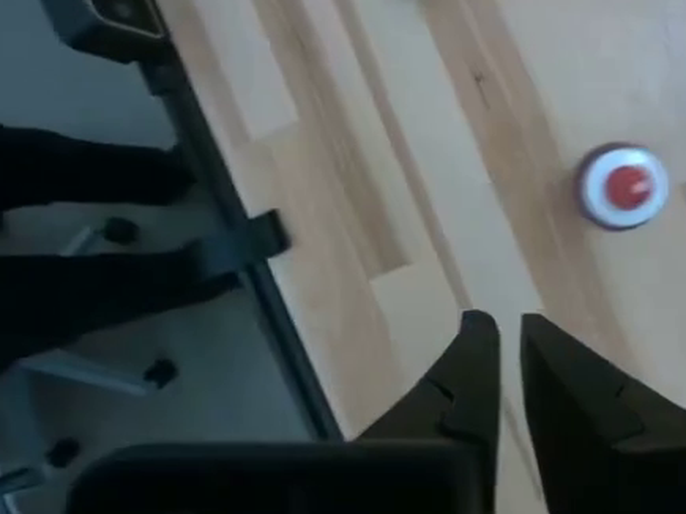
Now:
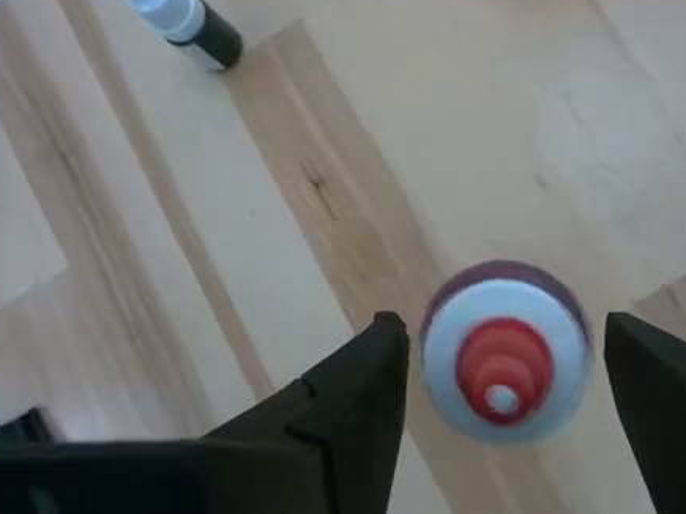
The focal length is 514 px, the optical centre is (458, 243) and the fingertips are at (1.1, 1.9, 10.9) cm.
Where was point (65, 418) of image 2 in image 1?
[294, 220]
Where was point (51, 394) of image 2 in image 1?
[285, 203]
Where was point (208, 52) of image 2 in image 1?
out of view
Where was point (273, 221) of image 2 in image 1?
[445, 104]
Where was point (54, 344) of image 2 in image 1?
[288, 170]
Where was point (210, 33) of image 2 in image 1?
out of view
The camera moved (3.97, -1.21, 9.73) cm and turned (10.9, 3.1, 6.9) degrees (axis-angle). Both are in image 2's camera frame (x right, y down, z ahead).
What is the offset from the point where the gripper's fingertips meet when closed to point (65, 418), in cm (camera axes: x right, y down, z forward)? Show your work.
In image 1: (294, 220)
Lens distortion: small
Without the rotation = (294, 220) rotated by (-10.9, -3.1, -6.9) degrees = (265, 341)
Parallax in x = 265 − 65 = 200 px
Pixels from centre = 265 − 458 = -193 px
Depth = (focal length × move right − pixels from centre × move ahead) ÷ parallax = (514 × 3.97 − (-193) × 9.73) ÷ 200 = (2040.58 − (-1877.89)) ÷ 200 = 3918.47 ÷ 200 = 19.6 cm
Right of the camera ≈ -15.2 cm
Down from the camera ≈ 6.8 cm
From the fingertips = (right, down, depth) − fingertips = (-15.2, 6.8, 19.6) − (1.1, 1.9, 10.9) = (-16.3, 4.9, 8.7) cm
If I closed now, would that point be between the fingertips? no
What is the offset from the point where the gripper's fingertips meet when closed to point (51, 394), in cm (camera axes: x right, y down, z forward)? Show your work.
In image 1: (285, 203)
Lens distortion: small
Without the rotation = (285, 203) rotated by (-10.9, -3.1, -6.9) degrees = (254, 325)
Parallax in x = 254 − 51 = 203 px
Pixels from centre = 254 − 458 = -204 px
Depth = (focal length × move right − pixels from centre × move ahead) ÷ parallax = (514 × 3.97 − (-204) × 9.73) ÷ 203 = (2040.58 − (-1984.92)) ÷ 203 = 4025.5 ÷ 203 = 19.8 cm
Right of the camera ≈ -15.9 cm
Down from the camera ≈ 5.9 cm
From the fingertips = (right, down, depth) − fingertips = (-15.9, 5.9, 19.8) − (1.1, 1.9, 10.9) = (-17.0, 4.0, 8.9) cm
If I closed now, would that point be between the fingertips? no
